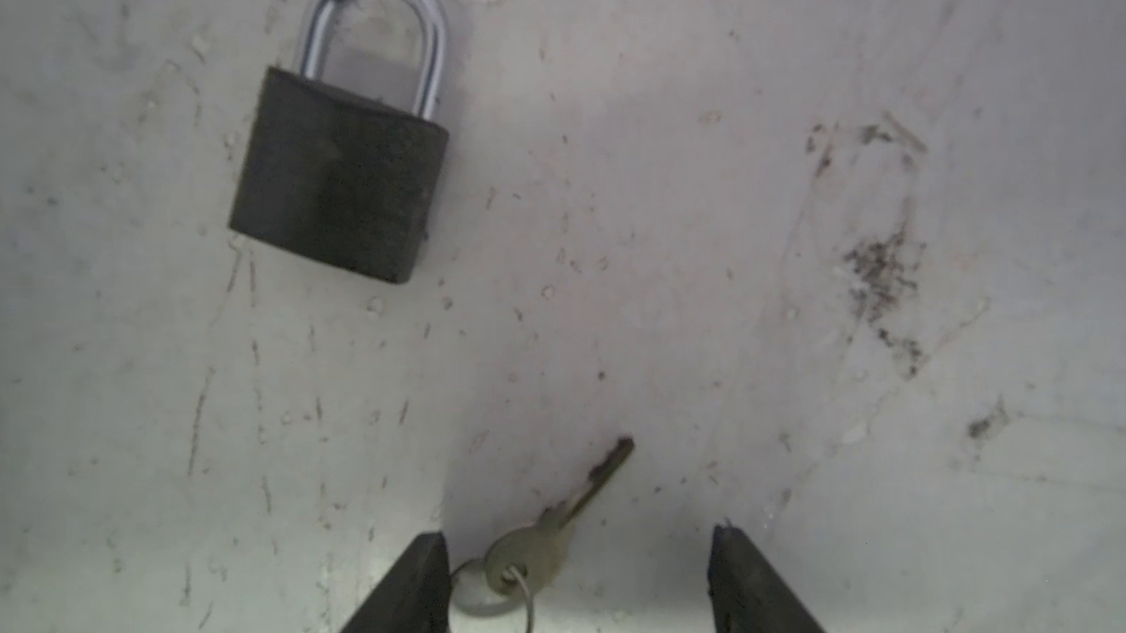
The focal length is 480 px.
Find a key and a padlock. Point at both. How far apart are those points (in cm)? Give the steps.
Key: at (533, 548), depth ≈ 10.0 cm
Padlock: at (341, 165), depth ≈ 8.5 cm
Difference across the image ≈ 7.8 cm
Depth difference = 10.0 − 8.5 = 1.5 cm
Straight-line distance = √(difference across the image² + depth difference²) = √(7.8² + 1.5²) = 7.9 cm
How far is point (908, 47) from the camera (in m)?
0.092
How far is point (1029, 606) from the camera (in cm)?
10.0
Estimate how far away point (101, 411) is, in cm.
10.0
